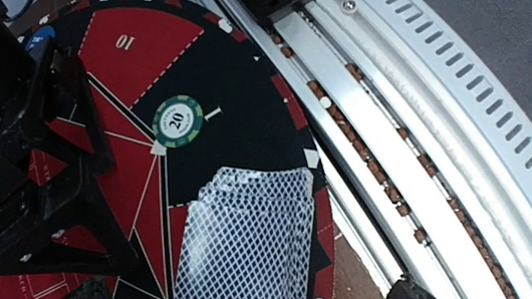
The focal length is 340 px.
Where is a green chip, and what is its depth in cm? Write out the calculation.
Position in the image: (178, 123)
Endpoints: (158, 141), (196, 102)
Size in pixels = sqrt((196 - 158)^2 + (141 - 102)^2) = 54 px
Physical size ≈ 3.9 cm
Distance from the camera = focal length * physical size / size in pixels = 340 * 3.9 / 54 = 24.6 cm
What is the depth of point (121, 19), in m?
0.296
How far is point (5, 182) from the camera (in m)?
0.105
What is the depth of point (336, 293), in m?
0.180
